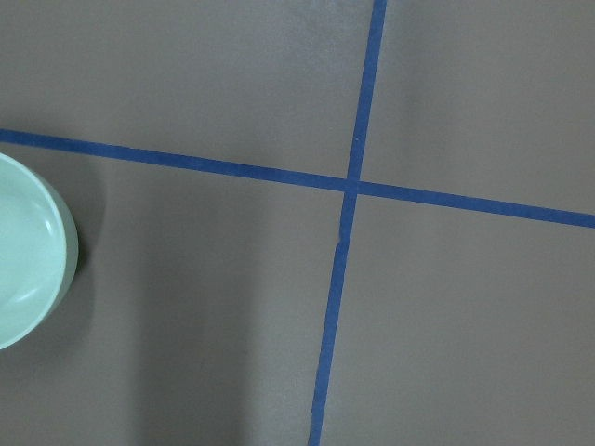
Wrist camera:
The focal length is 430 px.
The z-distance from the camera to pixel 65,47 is 13 in.
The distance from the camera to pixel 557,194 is 13 in.
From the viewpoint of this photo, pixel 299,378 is 13 in away.
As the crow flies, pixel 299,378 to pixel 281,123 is 8 in.
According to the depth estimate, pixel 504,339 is 13 in from the camera.
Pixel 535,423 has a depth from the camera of 13 in.
